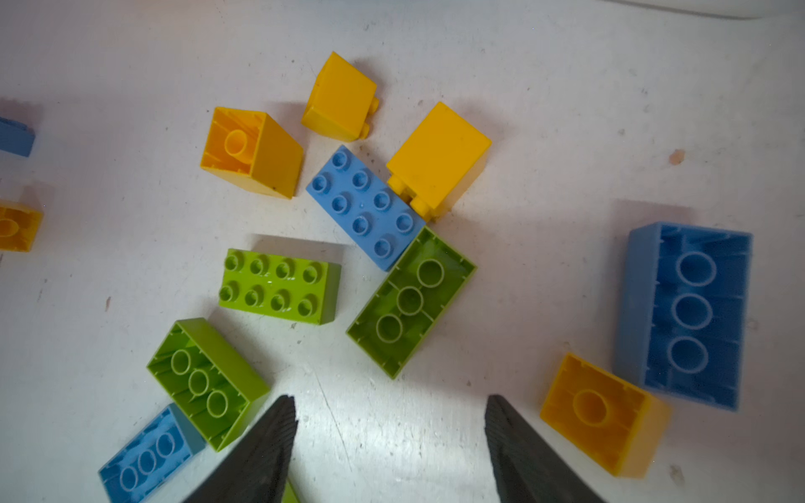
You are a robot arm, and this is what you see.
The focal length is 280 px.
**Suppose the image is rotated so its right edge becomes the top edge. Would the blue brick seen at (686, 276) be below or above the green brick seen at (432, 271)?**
above

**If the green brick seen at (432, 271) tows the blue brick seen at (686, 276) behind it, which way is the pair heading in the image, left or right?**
left

